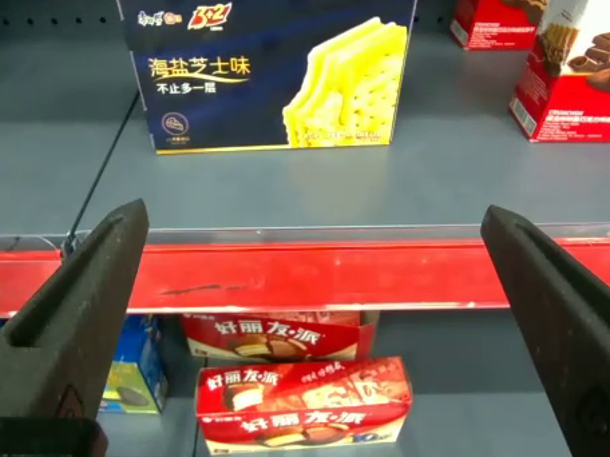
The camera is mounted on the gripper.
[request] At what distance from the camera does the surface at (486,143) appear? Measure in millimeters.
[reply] 309 millimeters
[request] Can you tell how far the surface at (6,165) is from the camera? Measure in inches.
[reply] 11.1 inches
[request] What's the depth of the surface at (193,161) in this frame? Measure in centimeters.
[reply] 28.8 centimeters
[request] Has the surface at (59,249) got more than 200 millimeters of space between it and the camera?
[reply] yes
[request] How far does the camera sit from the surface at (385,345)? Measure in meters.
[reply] 0.647 meters
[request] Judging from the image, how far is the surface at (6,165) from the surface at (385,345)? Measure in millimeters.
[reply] 531 millimeters
